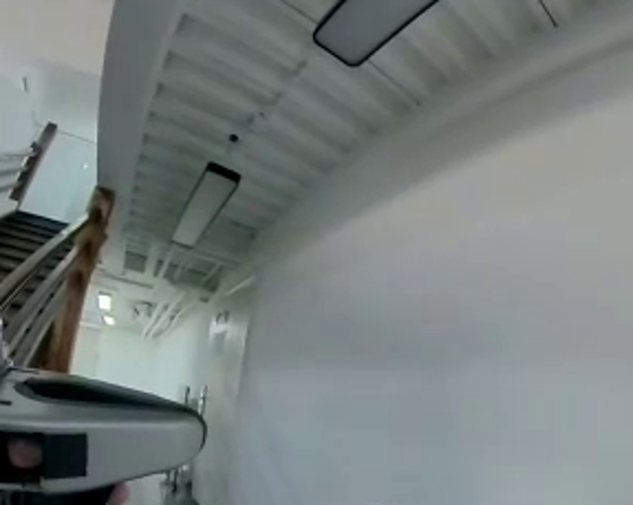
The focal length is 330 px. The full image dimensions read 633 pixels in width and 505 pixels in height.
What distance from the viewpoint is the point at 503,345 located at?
696mm

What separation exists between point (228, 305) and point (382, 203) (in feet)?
6.281

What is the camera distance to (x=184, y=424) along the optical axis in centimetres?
14.6

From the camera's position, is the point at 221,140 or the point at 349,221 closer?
the point at 349,221

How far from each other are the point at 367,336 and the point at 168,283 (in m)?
3.256

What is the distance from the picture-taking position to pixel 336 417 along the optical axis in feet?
3.795

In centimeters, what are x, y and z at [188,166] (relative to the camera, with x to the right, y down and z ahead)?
(-83.7, -58.1, 228.1)

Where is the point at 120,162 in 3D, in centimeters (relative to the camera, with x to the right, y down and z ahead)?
(-121.4, -60.2, 208.5)

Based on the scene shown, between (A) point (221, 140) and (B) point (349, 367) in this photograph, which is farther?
(A) point (221, 140)

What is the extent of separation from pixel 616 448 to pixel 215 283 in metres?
3.666

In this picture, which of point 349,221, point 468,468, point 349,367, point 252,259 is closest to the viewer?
point 468,468

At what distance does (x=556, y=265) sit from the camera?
65.8cm

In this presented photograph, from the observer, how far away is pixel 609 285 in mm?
528

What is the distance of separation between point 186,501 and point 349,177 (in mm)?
2792

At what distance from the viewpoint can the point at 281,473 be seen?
53.58 inches

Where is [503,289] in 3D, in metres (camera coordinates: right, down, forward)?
(0.470, 0.075, 0.762)

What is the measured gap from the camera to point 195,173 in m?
2.334

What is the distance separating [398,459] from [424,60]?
152.4 centimetres

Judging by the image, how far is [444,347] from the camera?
85.5cm

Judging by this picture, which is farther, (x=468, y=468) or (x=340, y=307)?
(x=340, y=307)

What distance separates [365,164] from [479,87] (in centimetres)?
69.4

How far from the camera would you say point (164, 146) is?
2.111m

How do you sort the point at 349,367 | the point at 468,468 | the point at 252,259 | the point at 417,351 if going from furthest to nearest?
the point at 252,259 > the point at 349,367 > the point at 417,351 > the point at 468,468
